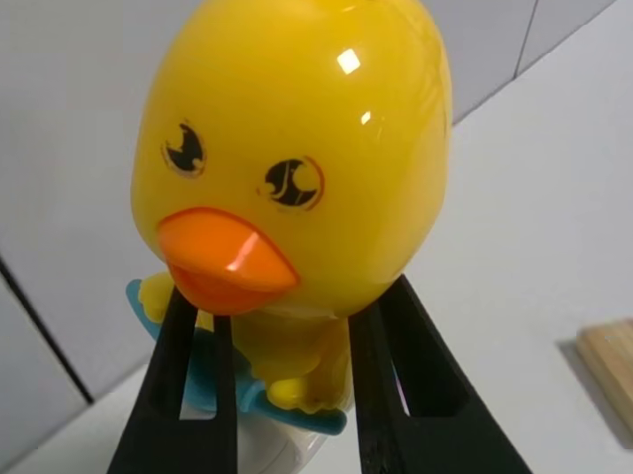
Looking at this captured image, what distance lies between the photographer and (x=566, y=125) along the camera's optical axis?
0.440 m

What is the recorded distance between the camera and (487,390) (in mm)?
304

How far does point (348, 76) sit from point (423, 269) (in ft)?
0.938

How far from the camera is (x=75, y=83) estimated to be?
0.644 ft

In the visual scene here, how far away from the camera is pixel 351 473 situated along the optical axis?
0.896 feet

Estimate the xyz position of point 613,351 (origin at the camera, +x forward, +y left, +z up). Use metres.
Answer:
(0.303, -0.144, -0.057)

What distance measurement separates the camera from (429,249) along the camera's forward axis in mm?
365

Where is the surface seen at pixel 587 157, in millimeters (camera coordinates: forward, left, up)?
(417, -180, 53)

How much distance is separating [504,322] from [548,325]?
0.88 inches

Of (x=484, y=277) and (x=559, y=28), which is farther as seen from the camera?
(x=559, y=28)

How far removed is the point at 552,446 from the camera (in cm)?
28.5

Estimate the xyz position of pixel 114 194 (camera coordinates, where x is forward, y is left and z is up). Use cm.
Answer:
(23.6, 8.7, 1.8)

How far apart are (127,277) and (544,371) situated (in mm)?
217

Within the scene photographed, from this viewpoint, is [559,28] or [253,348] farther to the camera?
[559,28]

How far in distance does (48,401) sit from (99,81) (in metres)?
0.166

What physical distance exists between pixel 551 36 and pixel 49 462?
47.5 cm

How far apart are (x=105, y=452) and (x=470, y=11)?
338mm

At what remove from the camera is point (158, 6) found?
8.18 inches

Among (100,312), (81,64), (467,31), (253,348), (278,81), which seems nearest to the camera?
(278,81)

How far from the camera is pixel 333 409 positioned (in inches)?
4.69

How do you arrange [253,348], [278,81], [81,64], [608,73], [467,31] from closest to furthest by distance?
[278,81]
[253,348]
[81,64]
[467,31]
[608,73]

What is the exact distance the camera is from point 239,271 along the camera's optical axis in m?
0.080
